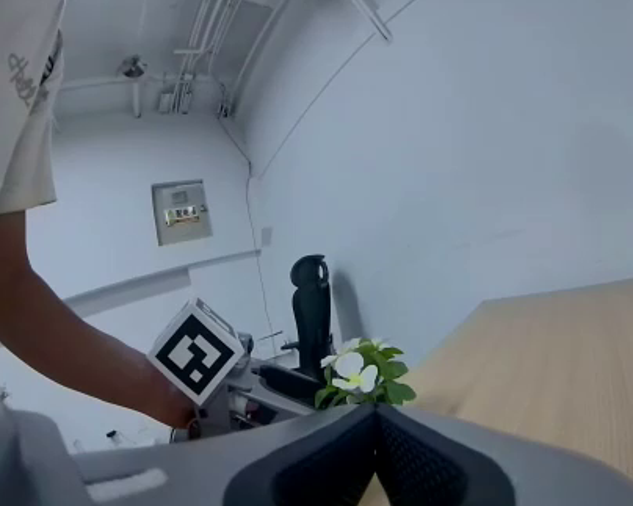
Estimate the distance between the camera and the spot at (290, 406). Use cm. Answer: about 19.8 cm
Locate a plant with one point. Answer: (364, 372)
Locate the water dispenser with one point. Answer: No water dispenser in view, so I can't say.
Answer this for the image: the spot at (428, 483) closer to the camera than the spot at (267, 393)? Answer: yep
